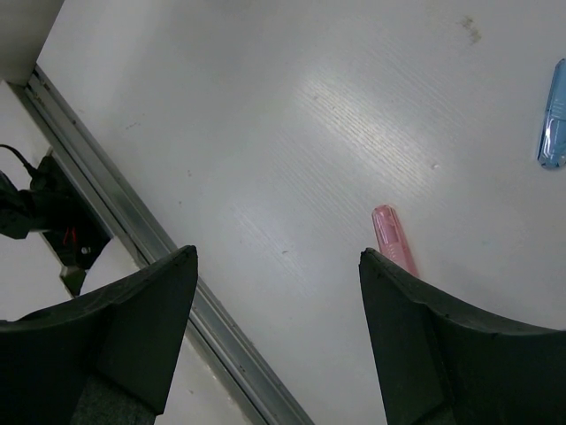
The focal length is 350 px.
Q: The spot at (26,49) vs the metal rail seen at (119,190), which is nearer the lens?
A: the metal rail seen at (119,190)
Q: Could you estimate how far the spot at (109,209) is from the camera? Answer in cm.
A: about 51.3 cm
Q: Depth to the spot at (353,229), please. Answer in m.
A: about 0.350 m
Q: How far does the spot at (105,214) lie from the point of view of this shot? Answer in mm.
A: about 508 mm
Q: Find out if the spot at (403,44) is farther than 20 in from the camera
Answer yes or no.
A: no
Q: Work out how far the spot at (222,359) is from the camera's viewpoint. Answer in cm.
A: about 42.2 cm
